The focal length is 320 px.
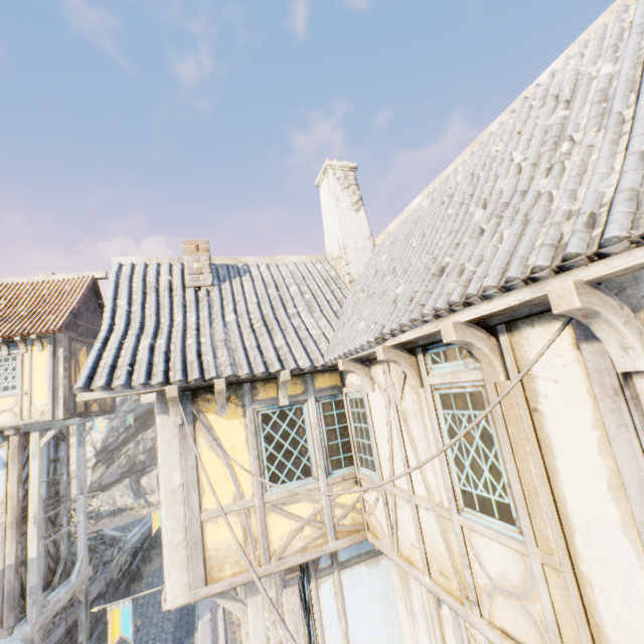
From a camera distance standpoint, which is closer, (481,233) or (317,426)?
(481,233)

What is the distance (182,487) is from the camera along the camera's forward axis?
4.77 metres

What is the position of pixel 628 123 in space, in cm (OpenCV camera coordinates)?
(211, -137, 222)

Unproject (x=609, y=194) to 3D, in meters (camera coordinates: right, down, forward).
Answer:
(1.70, -0.75, 1.90)

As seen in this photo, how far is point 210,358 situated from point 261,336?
104 centimetres

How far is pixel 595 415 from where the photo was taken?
2.13 metres

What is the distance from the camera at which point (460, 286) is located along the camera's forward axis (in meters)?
2.70

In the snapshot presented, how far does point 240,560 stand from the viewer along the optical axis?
4.77m

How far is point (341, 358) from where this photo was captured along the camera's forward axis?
489 cm

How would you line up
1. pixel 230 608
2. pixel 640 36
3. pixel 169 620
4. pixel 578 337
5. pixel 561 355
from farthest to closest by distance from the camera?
pixel 169 620, pixel 230 608, pixel 640 36, pixel 561 355, pixel 578 337

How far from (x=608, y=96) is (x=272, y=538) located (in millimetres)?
6509

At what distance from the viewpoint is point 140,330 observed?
17.8 feet

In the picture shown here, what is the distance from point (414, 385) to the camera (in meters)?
3.82

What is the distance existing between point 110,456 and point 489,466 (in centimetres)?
4862

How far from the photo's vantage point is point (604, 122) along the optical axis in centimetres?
250

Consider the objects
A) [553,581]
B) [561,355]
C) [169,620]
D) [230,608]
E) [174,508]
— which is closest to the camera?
[561,355]

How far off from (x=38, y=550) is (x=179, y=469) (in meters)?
10.3

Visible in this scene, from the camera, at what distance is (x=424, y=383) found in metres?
3.70

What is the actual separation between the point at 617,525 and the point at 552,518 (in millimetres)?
420

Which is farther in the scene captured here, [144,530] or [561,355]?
[144,530]

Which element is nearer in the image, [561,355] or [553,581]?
[561,355]

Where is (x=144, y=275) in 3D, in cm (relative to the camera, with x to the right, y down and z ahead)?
(-375, -99, 680)

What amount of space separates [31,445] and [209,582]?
10.4 metres
